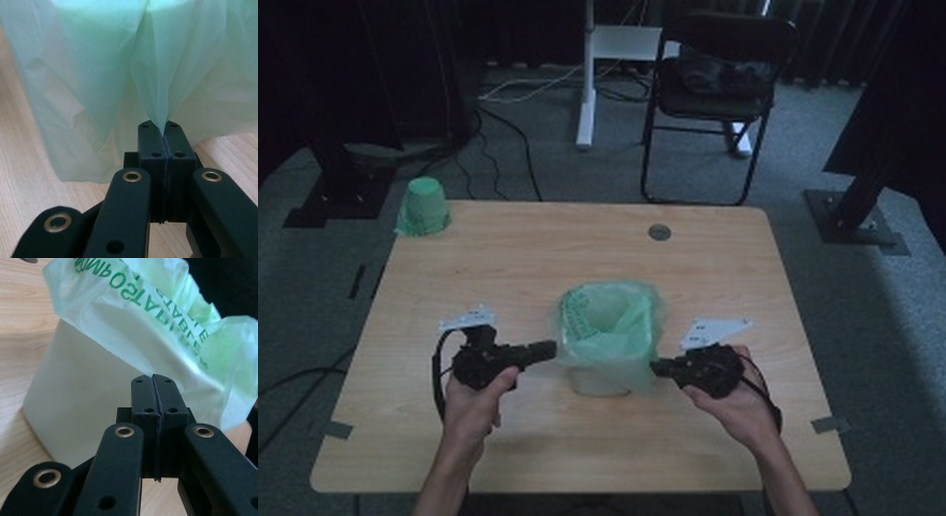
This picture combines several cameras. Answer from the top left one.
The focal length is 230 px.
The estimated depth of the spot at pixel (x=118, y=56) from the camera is ten centimetres.
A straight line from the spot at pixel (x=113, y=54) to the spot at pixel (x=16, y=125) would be nineteen centimetres long.
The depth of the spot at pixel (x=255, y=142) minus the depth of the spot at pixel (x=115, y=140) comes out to five centimetres.
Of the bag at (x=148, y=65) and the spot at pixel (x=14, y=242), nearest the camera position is the bag at (x=148, y=65).
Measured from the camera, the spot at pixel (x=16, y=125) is twenty-four centimetres away.
